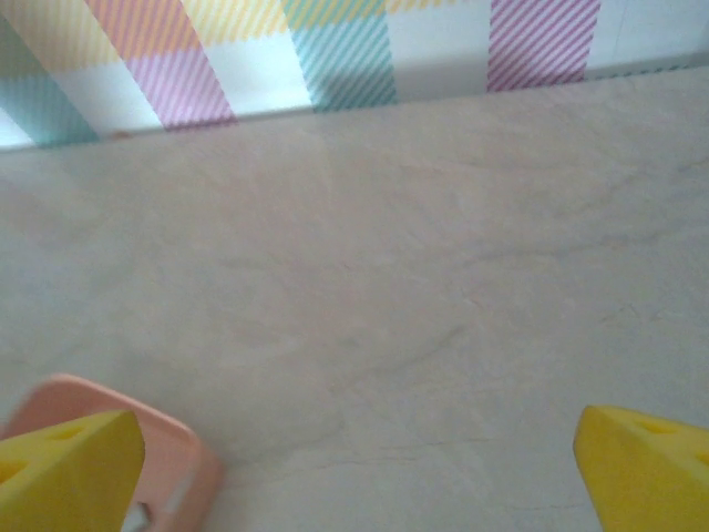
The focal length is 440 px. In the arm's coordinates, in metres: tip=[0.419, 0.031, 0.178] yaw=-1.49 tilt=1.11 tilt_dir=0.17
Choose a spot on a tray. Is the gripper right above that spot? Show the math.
Tray: pixel (178, 452)
Going straight down, the gripper lands at: (412, 526)
Gap right in the picture ≈ -0.142 m
Gap up in the picture ≈ 0.044 m
Picture right, in the arm's axes = (cos(yaw), sin(yaw)) = (cos(-1.49), sin(-1.49)) = (0.081, -0.997)
Picture up, in the arm's axes = (-sin(yaw), cos(yaw)) = (0.997, 0.081)
Move = gap right × picture right + gap up × picture up = -0.142 × (0.081, -0.997) + 0.044 × (0.997, 0.081) = (0.032, 0.145) m
Goal = tip + move = (0.419, 0.031) + (0.032, 0.145) = (0.451, 0.176) m
Length of the move = √(0.032² + 0.145²) = 0.148 m
Lined up (within 0.02 m)? 0.148 ≥ 0.02, so no
